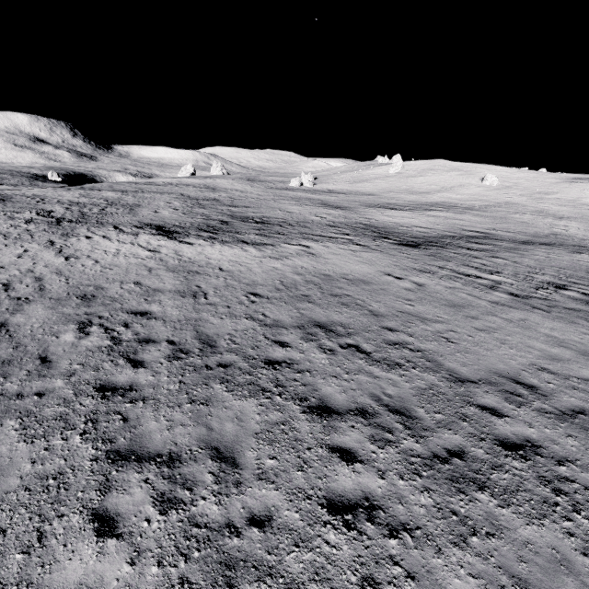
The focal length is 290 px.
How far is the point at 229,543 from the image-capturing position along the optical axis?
171 inches

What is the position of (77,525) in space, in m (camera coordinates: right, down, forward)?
(-3.27, 3.47, 4.44)

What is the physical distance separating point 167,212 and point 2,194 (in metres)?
19.9

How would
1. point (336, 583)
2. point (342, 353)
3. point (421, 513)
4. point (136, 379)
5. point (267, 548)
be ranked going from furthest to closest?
point (342, 353)
point (136, 379)
point (421, 513)
point (267, 548)
point (336, 583)

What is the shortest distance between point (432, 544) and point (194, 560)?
3.53 meters

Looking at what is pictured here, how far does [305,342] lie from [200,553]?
5.98 m

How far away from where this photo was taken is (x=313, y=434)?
6238 mm

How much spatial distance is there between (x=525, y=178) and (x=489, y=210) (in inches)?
1281

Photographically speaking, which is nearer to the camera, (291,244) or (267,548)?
(267,548)

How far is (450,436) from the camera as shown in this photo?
21.1ft

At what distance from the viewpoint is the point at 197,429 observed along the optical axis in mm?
6172

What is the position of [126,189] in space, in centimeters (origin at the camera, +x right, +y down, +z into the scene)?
(-2707, -1698, 4747)

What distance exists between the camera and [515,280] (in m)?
17.3

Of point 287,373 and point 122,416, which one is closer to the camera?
point 122,416

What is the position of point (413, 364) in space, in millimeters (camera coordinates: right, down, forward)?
(3566, 2107, 8812)

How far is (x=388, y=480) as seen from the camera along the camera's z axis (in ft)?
17.7

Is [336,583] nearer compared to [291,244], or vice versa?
[336,583]

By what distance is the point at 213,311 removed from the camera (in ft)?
36.5

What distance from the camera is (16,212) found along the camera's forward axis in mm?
25156

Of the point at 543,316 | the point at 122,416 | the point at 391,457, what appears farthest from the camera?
the point at 543,316

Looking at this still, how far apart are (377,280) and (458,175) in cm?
7322

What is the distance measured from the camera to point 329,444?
6.05 m

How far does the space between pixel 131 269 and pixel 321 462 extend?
1336 cm
